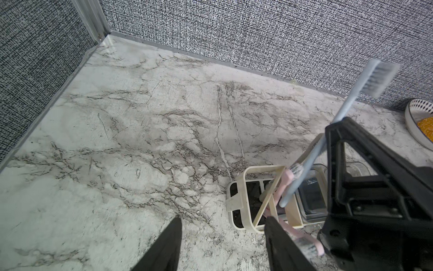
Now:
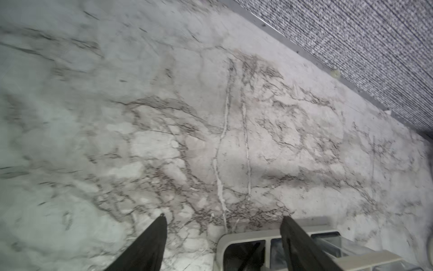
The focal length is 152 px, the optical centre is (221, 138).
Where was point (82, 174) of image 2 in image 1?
[144, 150]
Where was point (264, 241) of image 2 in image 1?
[258, 182]
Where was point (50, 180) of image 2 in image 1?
[129, 153]
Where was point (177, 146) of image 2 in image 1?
[192, 132]
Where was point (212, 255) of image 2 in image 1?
[224, 195]
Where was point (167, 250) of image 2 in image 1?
[193, 191]
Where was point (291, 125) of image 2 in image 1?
[265, 114]
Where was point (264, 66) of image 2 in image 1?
[239, 85]
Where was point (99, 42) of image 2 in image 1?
[149, 90]
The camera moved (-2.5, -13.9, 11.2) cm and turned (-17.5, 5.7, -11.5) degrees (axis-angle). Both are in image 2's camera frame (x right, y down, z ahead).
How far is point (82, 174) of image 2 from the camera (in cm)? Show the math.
Same point in image 1: (144, 150)
Lens distortion: small
With the camera's turn undone = (144, 150) rotated by (17.5, -5.7, 11.5) degrees = (124, 83)
Parallax in y = 83 - 174 = -91 px
Pixels from centre = 83 - 138 = -55 px
Depth = (focal length * move down - pixels from centre * move ahead) / parallax = (152 * (-13.9) - (-55) * 11.2) / (-91) = (-2112.8 - (-616)) / (-91) = -1496.8 / (-91) = 16.4 cm
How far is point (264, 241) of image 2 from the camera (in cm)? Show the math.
Same point in image 1: (258, 182)
Lens distortion: small, but non-square pixels can throw off triangulation
Depth by eye ≈ 21.4 cm
